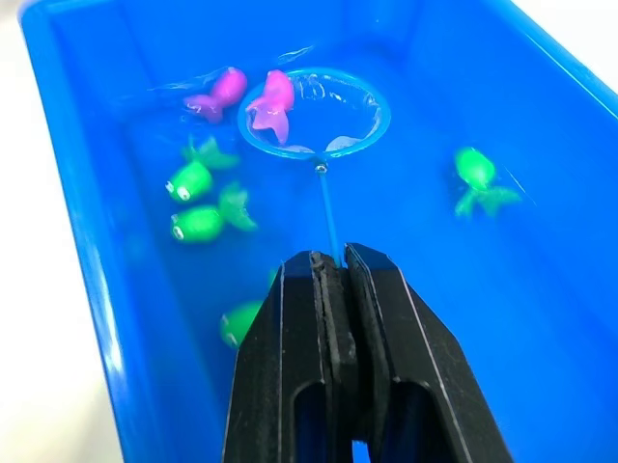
Input: What depth would a depth sensor at the camera report for point (519, 29)? [inches]
Output: 7.0
Input: Which is closest to the camera between point (412, 331) and point (182, 167)?
Output: point (412, 331)
Input: What depth would a depth sensor at the camera report for point (31, 57)? [inches]
Output: 6.2
